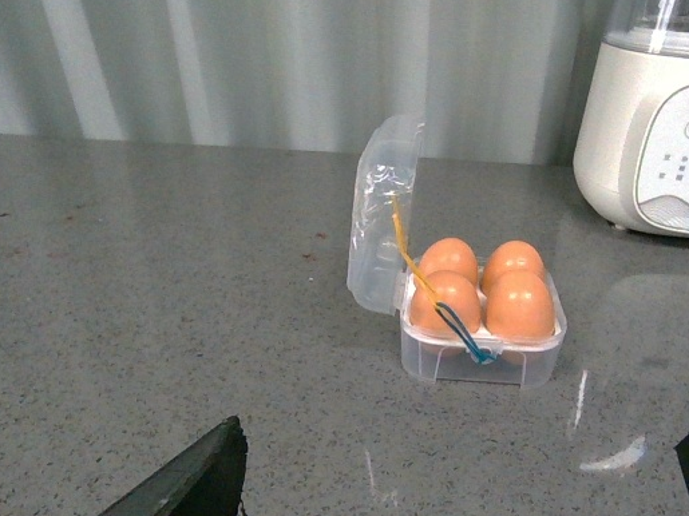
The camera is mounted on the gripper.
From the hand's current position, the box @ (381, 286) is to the left.
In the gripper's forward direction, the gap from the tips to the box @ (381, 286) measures 20 cm.
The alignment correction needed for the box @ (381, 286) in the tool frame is 3 cm to the left and 6 cm down.
